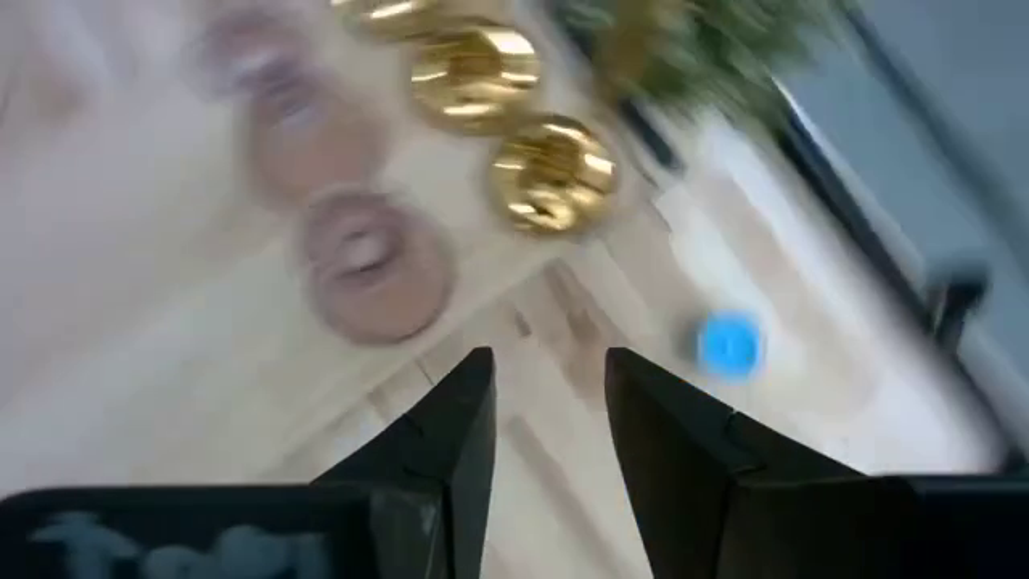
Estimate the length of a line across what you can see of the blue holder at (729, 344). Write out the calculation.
True size ≈ 5.6 cm
Opposite edges: (692, 344), (762, 344)
Size in the image = 762 - 692 = 70 px
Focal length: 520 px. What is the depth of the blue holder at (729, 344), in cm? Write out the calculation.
Depth = focal length * true size / size in the image = 520 * 5.6 / 70 = 41.6 cm
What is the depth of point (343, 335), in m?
0.25
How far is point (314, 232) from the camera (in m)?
0.26
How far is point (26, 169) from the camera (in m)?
0.25
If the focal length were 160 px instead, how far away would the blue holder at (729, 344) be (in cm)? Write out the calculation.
Depth = focal length * true size / size in the image = 160 * 5.6 / 70 = 12.8 cm
